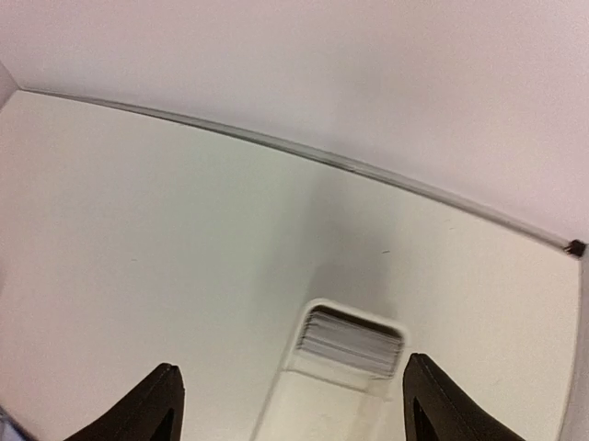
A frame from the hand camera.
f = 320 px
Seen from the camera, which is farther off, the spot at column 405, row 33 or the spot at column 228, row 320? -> the spot at column 228, row 320
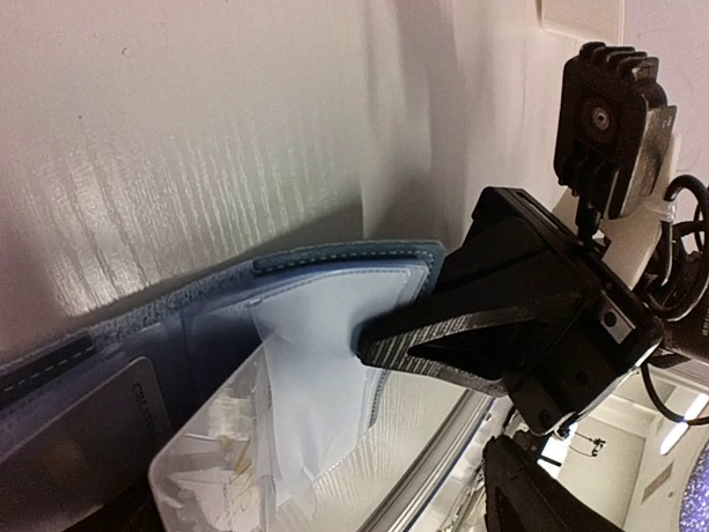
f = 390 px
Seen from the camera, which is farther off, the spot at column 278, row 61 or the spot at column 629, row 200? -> the spot at column 629, row 200
